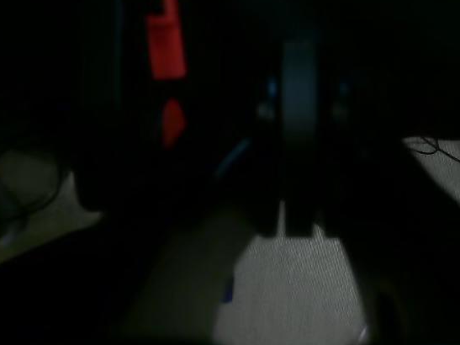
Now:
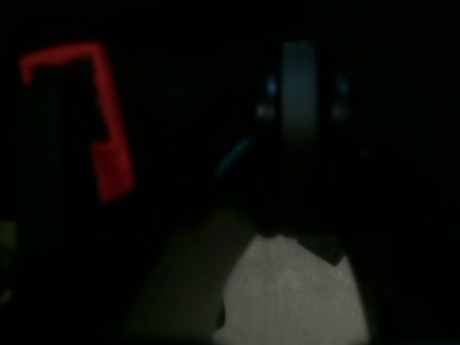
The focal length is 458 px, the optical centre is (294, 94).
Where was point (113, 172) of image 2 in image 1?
[164, 48]
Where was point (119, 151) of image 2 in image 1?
[172, 26]
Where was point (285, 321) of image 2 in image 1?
[277, 286]
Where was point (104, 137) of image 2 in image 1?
[160, 11]
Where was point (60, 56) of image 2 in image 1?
out of view
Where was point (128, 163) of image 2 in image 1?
[179, 41]
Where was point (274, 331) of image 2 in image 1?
[265, 295]
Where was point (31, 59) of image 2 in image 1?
out of view
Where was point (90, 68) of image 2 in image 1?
out of view
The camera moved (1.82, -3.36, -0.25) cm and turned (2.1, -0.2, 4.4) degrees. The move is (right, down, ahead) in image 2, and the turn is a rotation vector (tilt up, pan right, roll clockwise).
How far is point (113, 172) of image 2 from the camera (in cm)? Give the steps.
Same point in image 1: (164, 48)
Lens distortion: small
Without the rotation = (164, 48) rotated by (-2.1, 0.2, -4.4) degrees = (164, 75)
Shift in y = 75 - 172 = -97 px
Pixels from centre = 75 - 94 = -19 px
Depth = (focal length * move down - pixels from centre * move ahead) / shift = (458 * (-3.36) - (-19) * (-0.25)) / (-97) = (-1538.88 - 4.75) / (-97) = -1543.63 / (-97) = 15.9 cm
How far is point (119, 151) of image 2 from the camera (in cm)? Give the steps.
Same point in image 1: (172, 26)
Lens distortion: small
Without the rotation = (172, 26) rotated by (-2.1, 0.2, -4.4) degrees = (170, 53)
Shift in y = 53 - 151 = -98 px
Pixels from centre = 53 - 94 = -41 px
Depth = (focal length * move down - pixels from centre * move ahead) / shift = (458 * (-3.36) - (-41) * (-0.25)) / (-98) = (-1538.88 - 10.25) / (-98) = -1549.13 / (-98) = 15.8 cm
